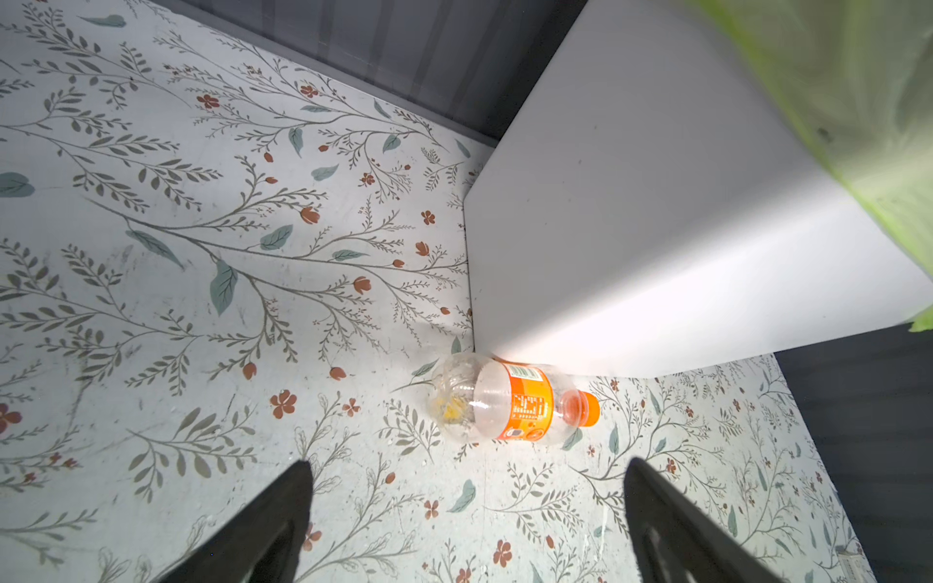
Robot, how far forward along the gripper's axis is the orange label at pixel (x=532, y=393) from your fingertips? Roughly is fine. 0.13 metres
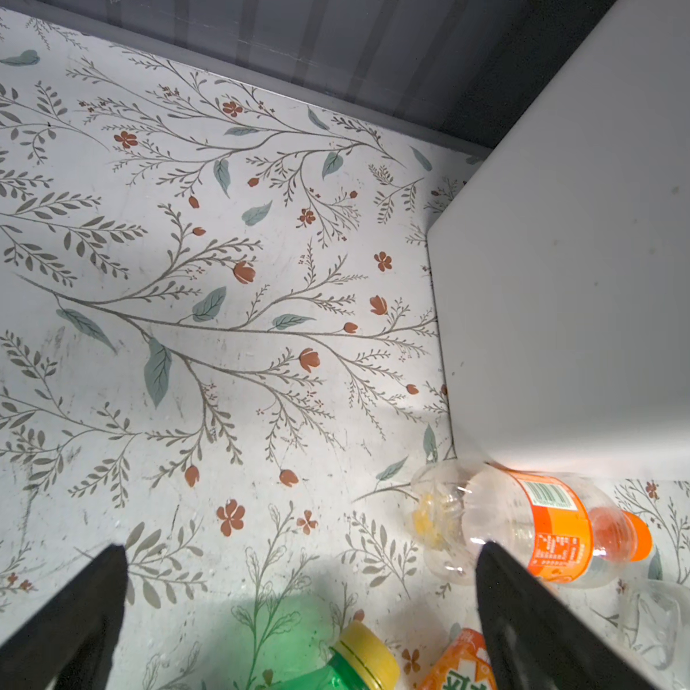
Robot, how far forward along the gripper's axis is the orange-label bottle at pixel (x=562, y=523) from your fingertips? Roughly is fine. 0.09 metres
